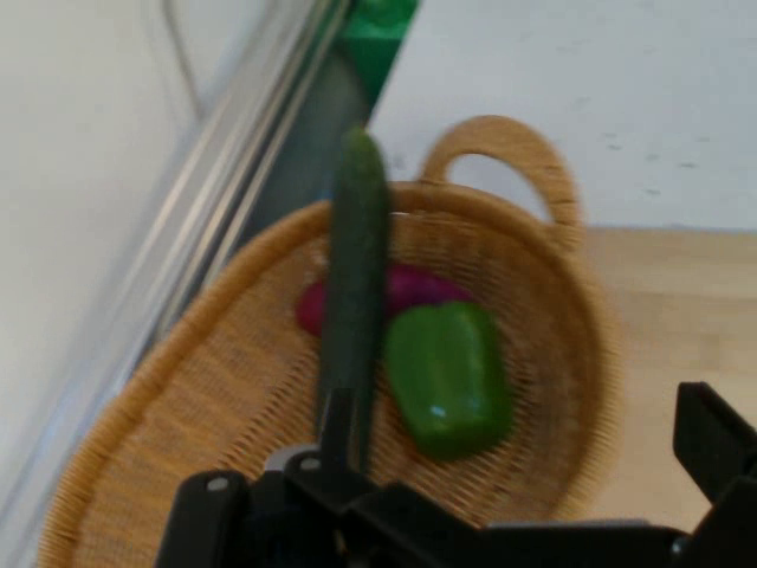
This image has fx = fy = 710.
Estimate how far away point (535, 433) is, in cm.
42.1
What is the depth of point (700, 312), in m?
0.441
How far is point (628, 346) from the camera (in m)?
0.445
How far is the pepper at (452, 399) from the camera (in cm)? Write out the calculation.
Real span ≈ 8.8 cm
Opposite edges: (431, 305), (465, 455)
Apparent span = √((465 − 431)² + (455 − 305)²) = 154 px
Distance = focal length × real span ÷ apparent span = 710 × 8.8 ÷ 154 = 40.6 cm
